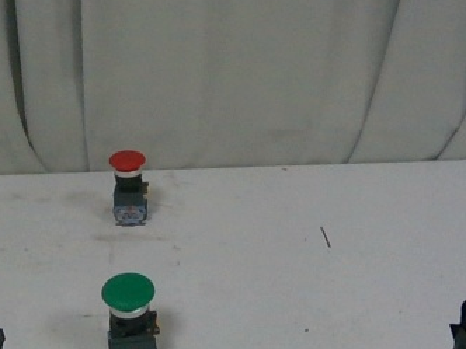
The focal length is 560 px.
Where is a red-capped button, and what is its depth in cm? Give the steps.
Pixel: (127, 161)
Opposite edges: (110, 161), (145, 161)
Size in pixels = 145 - 110 = 35 px
Real size ≈ 3.7 cm
Distance from the camera = focal length × real size / size in pixels = 560 × 3.7 / 35 = 59.2 cm
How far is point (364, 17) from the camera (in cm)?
60.8
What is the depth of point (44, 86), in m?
0.65
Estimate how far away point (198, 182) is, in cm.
69.9
